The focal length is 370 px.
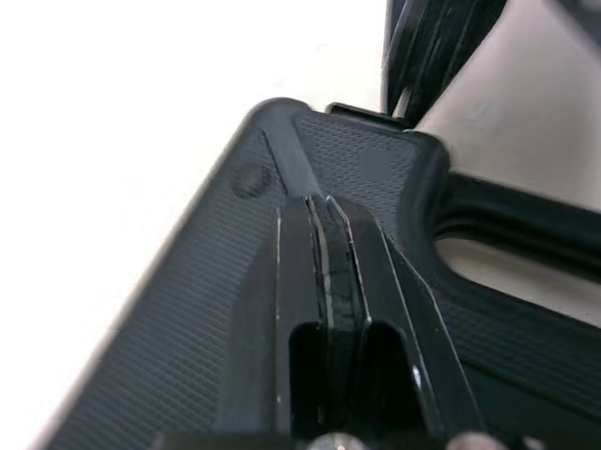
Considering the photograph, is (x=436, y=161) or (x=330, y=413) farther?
(x=436, y=161)

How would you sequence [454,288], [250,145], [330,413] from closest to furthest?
1. [330,413]
2. [454,288]
3. [250,145]

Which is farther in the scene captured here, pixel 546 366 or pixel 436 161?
pixel 436 161

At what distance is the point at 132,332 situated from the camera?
102mm

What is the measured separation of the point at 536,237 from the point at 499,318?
0.032 m

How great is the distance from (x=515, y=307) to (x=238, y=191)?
8.1cm

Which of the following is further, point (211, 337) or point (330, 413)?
point (211, 337)

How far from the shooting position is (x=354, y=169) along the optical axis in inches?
4.33

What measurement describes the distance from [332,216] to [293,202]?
0.018m

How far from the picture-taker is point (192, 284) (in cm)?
10.5

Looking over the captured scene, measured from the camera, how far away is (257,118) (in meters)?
0.127

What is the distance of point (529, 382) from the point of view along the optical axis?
0.078 metres

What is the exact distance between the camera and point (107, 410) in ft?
0.311

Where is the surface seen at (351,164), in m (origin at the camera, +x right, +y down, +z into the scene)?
(0.015, -0.018, 0.111)

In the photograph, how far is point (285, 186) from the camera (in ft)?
0.370

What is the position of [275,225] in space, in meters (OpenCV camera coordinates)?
(-0.005, 0.000, 0.073)

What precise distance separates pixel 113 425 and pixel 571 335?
111 millimetres

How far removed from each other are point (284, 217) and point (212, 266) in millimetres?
40

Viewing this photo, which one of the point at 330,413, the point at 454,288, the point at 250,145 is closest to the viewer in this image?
the point at 330,413

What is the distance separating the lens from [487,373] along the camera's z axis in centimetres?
8.0

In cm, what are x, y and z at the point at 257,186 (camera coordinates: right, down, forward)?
(-1.4, -1.2, 11.5)

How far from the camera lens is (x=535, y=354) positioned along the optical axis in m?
0.080

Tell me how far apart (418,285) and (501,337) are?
0.113 feet
